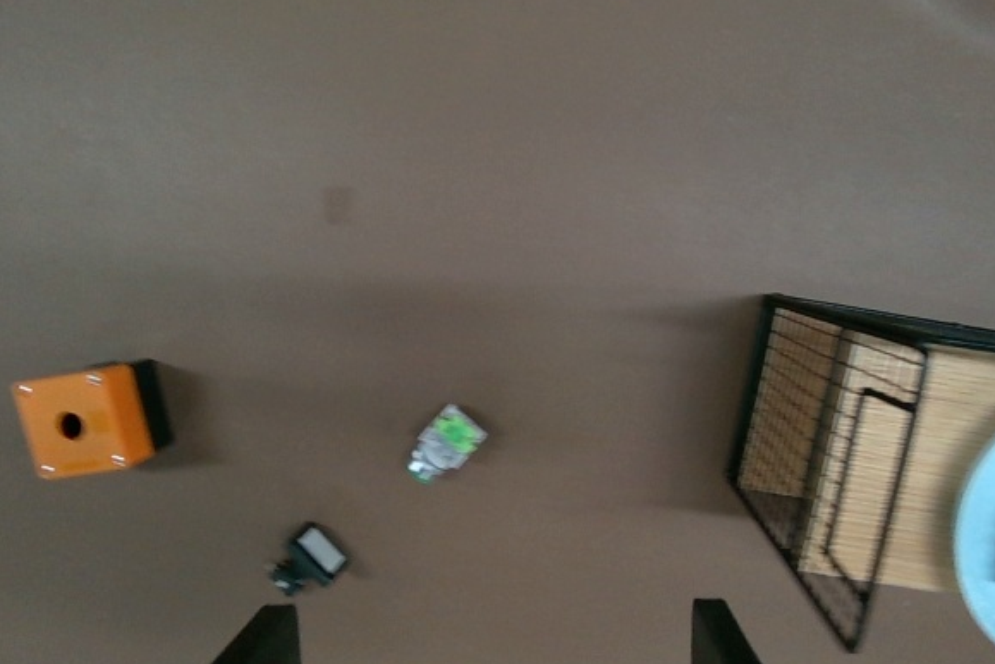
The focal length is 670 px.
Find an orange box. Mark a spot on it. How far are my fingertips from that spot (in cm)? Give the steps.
Where the fingertips would meet: pixel (499, 617), depth ≈ 16.4 cm
Orange box: pixel (98, 418), depth ≈ 50.2 cm
Ahead = object depth − fingertip depth = 50.2 − 16.4 = 33.8 cm
Right of the fingertips ≈ -32.6 cm
Down from the fingertips ≈ -2.1 cm
Distance = √(ahead² + right² + down²) = √(33.8² + (-32.6)² + (-2.1)²) = 47.0 cm
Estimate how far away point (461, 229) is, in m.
0.529
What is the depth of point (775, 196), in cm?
51.6
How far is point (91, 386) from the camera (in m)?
0.498
